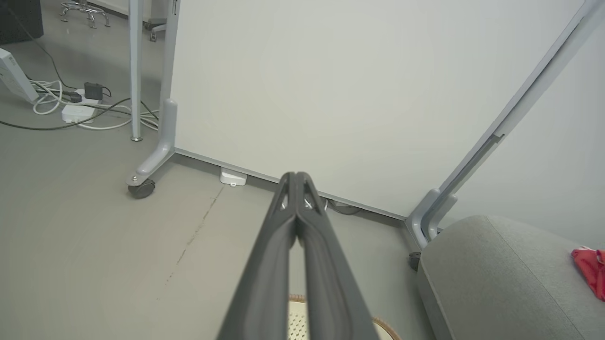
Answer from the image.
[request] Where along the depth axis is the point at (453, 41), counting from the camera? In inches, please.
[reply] It's 23.4 in away.
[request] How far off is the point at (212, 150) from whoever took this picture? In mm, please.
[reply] 786 mm or so.
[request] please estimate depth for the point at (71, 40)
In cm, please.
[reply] Estimated at 152.6 cm.
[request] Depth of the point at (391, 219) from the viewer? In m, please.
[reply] Estimated at 1.015 m.
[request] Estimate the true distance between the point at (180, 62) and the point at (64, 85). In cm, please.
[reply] Straight line: 71.5 cm.
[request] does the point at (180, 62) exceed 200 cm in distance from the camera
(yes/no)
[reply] no
